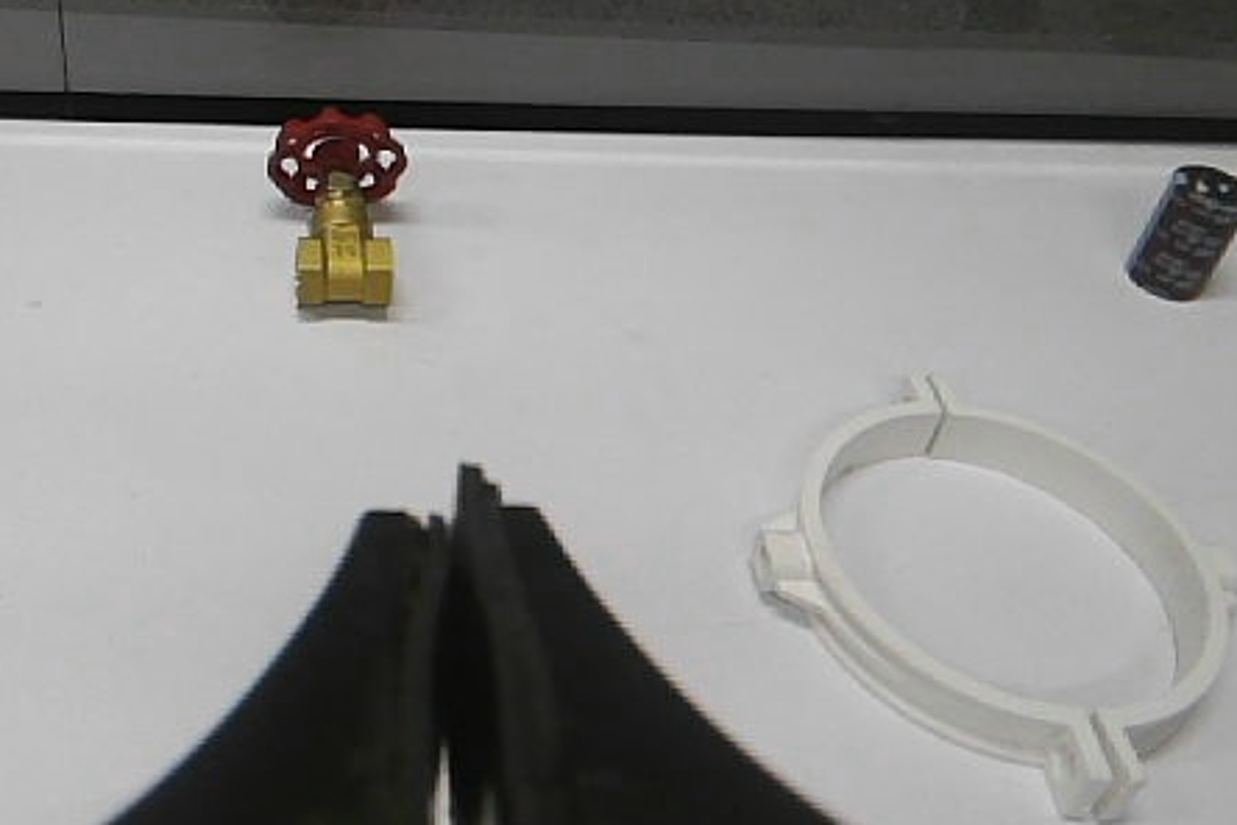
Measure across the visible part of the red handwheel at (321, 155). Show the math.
Actual size: about 5.1 cm
Edge pixels: (270, 160), (403, 148)
Size in pixels = sqrt((403 - 270)^2 + (160 - 148)^2) = 134 px
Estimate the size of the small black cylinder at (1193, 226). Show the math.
Actual size: about 5.1 cm
Edge pixels: (1159, 293), (1222, 172)
Size in pixels = sqrt((1222 - 1159)^2 + (293 - 172)^2) = 136 px
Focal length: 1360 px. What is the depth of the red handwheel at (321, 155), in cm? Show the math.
Distance from the camera = focal length * actual size / size in pixels = 1360 * 5.1 / 134 = 51.8 cm
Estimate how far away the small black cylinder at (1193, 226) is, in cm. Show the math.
Distance from the camera = focal length * actual size / size in pixels = 1360 * 5.1 / 136 = 51.0 cm
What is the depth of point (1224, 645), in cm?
39.0
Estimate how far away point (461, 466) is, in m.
0.437
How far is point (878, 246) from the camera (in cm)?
55.3
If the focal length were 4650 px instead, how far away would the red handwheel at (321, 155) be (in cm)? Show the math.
Distance from the camera = focal length * actual size / size in pixels = 4650 * 5.1 / 134 = 177.0 cm
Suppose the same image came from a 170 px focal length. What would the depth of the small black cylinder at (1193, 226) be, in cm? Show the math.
Distance from the camera = focal length * actual size / size in pixels = 170 * 5.1 / 136 = 6.4 cm
